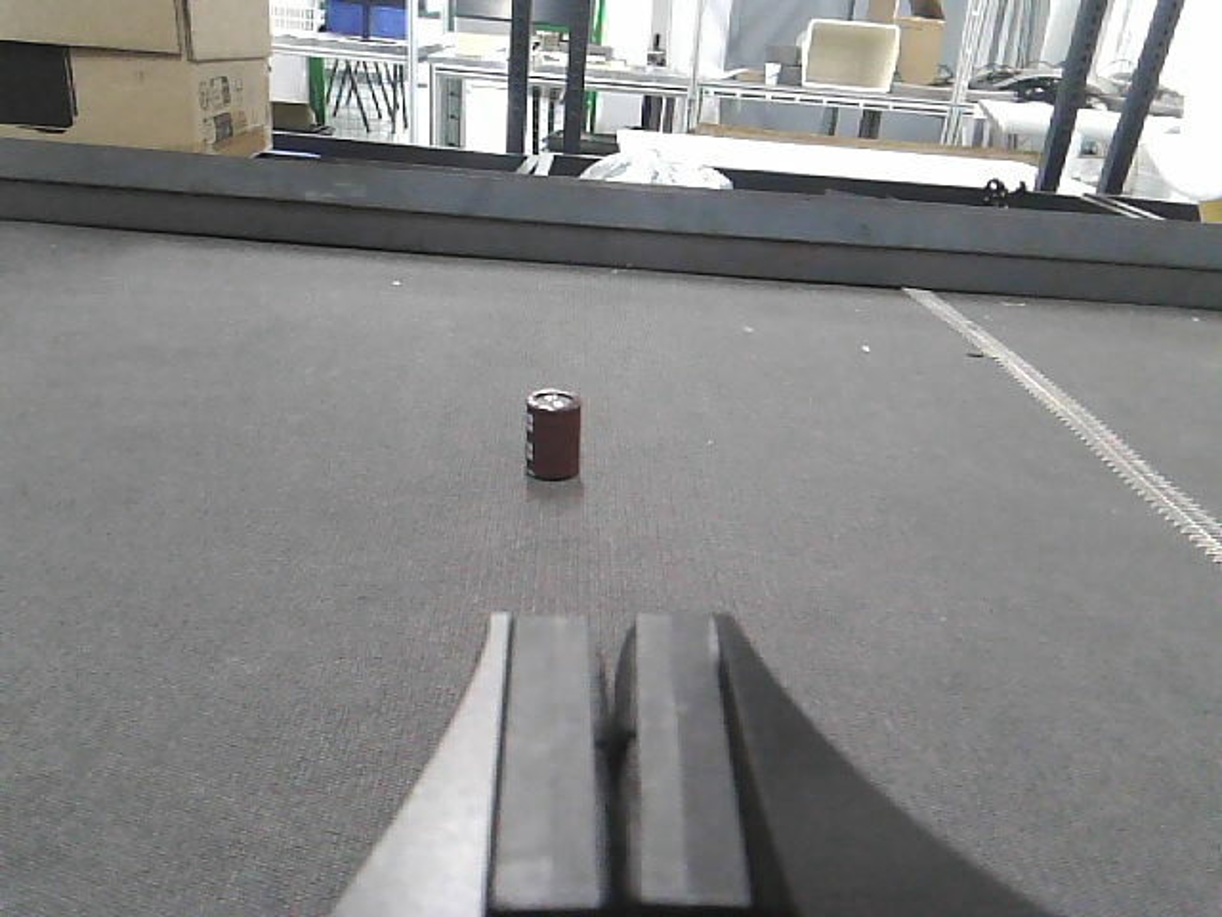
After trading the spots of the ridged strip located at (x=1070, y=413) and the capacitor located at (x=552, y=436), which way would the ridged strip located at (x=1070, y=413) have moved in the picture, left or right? Left.
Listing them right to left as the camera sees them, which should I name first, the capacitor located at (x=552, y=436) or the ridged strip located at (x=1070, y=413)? The ridged strip.
